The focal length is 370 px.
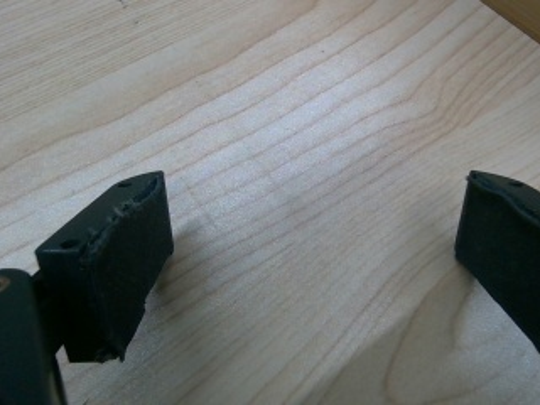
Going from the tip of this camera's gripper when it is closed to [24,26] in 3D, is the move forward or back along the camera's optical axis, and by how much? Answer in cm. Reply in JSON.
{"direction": "forward", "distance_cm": 2.5}

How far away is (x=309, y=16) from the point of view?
5.34 inches

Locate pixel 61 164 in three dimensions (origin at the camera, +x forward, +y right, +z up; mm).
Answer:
(112, -62, 11)

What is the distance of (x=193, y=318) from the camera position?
0.093 metres

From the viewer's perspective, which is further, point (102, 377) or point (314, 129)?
point (314, 129)

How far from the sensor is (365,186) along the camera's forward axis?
106mm

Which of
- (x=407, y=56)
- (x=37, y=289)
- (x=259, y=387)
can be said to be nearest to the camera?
(x=37, y=289)

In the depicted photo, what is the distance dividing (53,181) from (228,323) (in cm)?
6.7

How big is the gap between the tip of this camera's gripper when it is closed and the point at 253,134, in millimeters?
35

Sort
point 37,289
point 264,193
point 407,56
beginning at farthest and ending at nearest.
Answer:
point 407,56, point 264,193, point 37,289

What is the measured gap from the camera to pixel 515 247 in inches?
2.66

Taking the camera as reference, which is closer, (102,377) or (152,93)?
(102,377)

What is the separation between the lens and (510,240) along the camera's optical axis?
0.069m

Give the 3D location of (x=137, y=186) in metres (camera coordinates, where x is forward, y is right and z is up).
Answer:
(0.082, -0.029, 0.004)

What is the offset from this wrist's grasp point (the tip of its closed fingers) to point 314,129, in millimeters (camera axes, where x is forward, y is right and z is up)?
(3, -2, 30)

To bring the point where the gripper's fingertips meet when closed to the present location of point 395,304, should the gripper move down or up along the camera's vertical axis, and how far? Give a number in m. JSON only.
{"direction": "down", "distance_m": 0.020}

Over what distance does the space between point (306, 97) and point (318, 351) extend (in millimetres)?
78

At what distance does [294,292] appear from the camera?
9.4 cm

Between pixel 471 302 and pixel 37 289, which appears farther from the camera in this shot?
pixel 471 302

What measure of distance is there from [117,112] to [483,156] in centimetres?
11.6

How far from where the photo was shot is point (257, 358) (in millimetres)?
88

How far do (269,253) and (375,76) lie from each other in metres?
0.072

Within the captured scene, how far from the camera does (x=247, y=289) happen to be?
0.312 feet

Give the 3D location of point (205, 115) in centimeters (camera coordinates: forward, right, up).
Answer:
(11.8, -2.1, 2.8)

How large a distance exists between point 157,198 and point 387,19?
10.9 centimetres

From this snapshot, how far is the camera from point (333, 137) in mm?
113

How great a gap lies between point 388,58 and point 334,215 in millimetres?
64
